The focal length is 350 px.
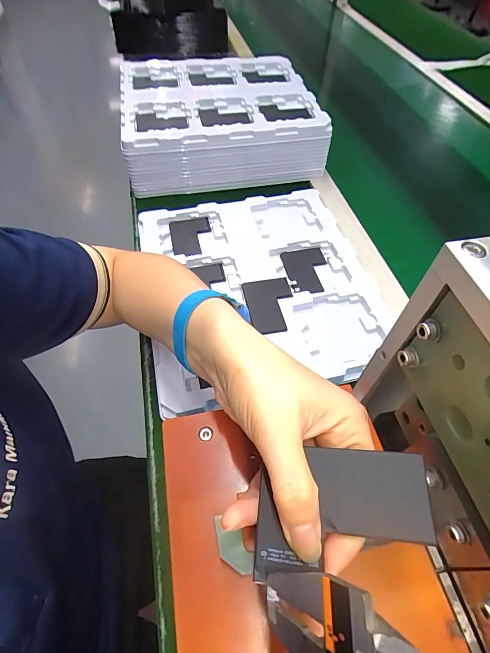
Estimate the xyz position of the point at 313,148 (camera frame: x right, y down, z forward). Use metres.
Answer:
(0.109, -0.282, 0.554)

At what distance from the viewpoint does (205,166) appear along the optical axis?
54.6 centimetres

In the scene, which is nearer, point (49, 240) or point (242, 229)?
point (49, 240)

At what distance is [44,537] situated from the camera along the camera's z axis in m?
0.24

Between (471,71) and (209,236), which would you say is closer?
(209,236)

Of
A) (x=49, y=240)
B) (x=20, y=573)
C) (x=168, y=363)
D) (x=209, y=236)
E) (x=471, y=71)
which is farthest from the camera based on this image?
(x=471, y=71)

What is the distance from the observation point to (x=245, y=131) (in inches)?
20.74

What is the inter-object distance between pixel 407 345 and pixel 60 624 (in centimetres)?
29.6

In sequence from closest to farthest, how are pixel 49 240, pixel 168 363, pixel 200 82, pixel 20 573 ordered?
pixel 20 573 < pixel 49 240 < pixel 168 363 < pixel 200 82

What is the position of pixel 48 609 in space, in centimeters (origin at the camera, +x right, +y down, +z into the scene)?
(-12.9, 18.5, 22.8)

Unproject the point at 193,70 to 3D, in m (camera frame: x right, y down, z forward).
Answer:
(-0.097, -0.484, 0.660)

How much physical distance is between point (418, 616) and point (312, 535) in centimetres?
8.7

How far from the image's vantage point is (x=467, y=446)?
0.15 metres

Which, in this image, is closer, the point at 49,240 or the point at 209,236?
the point at 49,240

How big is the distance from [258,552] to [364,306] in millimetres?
333

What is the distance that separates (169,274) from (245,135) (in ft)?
1.12

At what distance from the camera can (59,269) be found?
11.26 inches

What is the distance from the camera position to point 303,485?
5.92 inches

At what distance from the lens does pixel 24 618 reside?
206 millimetres

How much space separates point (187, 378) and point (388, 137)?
32.69 inches

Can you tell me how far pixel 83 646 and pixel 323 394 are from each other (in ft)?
0.98

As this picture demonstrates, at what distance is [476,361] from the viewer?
0.14 meters

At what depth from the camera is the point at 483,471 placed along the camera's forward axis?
14.7cm
